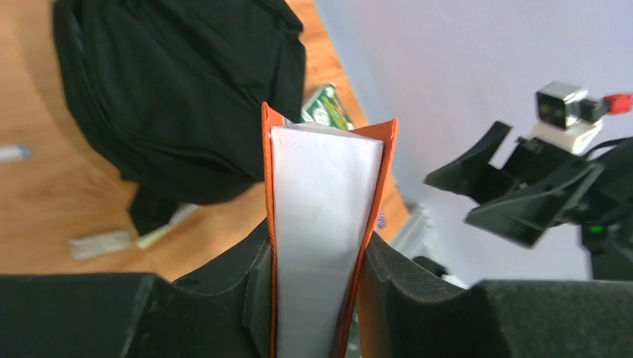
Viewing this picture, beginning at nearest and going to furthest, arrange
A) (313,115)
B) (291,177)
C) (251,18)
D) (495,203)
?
(291,177)
(495,203)
(251,18)
(313,115)

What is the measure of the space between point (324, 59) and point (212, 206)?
451mm

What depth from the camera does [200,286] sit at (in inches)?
2.66

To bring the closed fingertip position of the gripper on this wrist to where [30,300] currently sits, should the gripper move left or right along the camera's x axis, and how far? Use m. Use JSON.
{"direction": "left", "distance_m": 0.029}

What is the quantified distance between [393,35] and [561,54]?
13.34 inches

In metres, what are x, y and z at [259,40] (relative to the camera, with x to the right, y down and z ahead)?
(-0.104, -0.234, 0.529)

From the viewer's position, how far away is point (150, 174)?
14.81 inches

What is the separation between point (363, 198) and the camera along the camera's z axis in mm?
104

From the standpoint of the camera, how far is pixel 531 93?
64.0cm

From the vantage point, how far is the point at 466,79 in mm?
698

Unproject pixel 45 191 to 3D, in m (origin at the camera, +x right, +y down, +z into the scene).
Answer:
(-0.298, 0.010, 0.342)

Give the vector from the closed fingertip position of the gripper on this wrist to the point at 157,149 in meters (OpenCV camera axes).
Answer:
(-0.179, -0.054, 0.199)

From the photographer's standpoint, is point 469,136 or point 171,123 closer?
point 171,123

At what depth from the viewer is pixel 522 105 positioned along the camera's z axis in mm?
658

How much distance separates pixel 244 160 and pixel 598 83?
2.085 ft

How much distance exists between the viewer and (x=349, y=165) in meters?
0.10

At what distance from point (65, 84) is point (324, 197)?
0.41m

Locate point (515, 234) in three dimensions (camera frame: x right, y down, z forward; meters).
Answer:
(0.197, 0.053, 0.326)

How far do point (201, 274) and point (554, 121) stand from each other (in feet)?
1.29

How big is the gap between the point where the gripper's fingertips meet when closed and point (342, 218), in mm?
46

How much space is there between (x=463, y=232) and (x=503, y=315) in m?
0.91

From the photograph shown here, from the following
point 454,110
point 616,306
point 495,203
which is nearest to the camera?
point 616,306

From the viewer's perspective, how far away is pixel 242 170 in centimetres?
38.3

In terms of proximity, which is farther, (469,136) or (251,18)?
(469,136)

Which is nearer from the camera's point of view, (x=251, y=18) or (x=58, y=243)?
(x=58, y=243)

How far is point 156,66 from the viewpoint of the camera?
37.8 centimetres

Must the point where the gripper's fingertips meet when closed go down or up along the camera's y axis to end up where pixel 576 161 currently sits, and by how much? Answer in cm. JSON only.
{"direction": "up", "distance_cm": 3.8}
